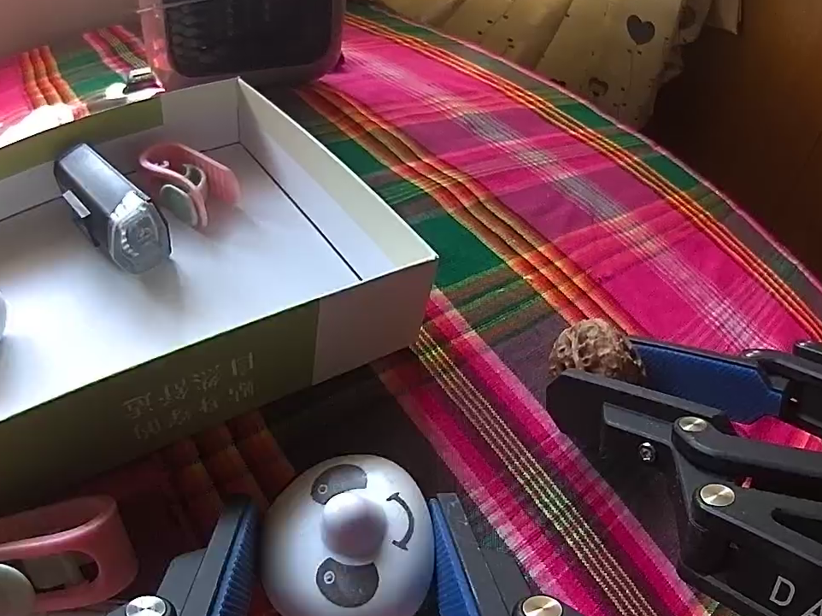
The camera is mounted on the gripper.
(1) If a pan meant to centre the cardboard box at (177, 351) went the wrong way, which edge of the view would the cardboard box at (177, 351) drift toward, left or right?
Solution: left
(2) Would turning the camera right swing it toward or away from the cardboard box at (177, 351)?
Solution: away from
